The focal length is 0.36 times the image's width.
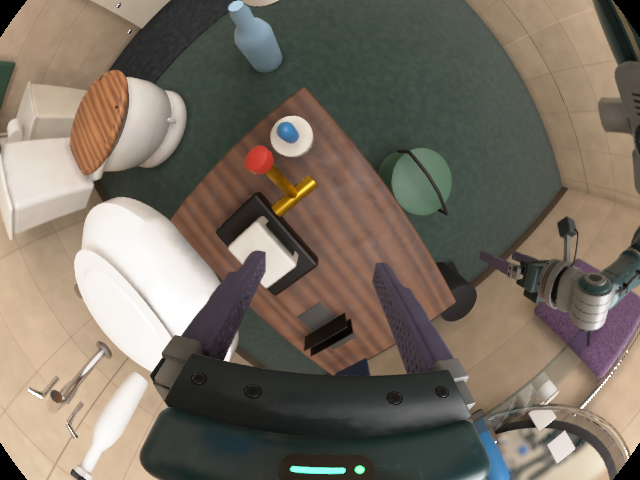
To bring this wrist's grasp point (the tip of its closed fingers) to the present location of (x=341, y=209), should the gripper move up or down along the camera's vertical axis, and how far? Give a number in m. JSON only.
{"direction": "up", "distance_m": 0.078}

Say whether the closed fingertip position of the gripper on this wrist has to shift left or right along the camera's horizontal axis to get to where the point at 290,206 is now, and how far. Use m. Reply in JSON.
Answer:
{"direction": "left", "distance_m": 0.042}

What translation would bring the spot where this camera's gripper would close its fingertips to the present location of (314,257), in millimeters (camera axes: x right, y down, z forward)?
(-11, 13, 261)

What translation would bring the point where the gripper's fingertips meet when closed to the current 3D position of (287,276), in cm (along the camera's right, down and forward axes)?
(-6.3, 5.0, 26.5)

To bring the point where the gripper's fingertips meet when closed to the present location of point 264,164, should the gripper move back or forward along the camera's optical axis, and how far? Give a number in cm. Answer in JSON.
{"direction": "forward", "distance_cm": 5.0}

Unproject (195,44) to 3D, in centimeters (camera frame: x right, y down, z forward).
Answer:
(-80.1, -125.8, 92.5)

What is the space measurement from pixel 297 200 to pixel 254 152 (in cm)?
11.1

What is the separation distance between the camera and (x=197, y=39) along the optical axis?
0.91 metres

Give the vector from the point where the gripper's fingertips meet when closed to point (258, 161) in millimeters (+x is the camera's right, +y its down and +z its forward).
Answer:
(-62, -99, 47)

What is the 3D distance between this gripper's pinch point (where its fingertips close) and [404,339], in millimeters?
86

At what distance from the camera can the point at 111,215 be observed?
0.40m

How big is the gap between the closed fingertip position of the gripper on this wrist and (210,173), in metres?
0.35

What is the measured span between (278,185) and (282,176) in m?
0.01

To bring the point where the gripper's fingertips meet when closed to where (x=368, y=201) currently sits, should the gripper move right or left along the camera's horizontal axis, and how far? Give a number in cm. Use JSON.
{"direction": "right", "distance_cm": 9.1}

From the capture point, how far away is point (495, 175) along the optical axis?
3.885ft

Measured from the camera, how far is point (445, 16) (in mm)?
828

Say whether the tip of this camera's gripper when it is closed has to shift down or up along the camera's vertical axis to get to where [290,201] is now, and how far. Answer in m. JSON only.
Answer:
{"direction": "up", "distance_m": 0.073}

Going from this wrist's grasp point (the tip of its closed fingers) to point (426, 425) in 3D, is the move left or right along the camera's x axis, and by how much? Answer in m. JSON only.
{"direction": "right", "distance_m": 0.026}

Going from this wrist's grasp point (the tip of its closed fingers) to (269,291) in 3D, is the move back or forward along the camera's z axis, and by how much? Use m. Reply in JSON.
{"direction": "forward", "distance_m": 0.281}
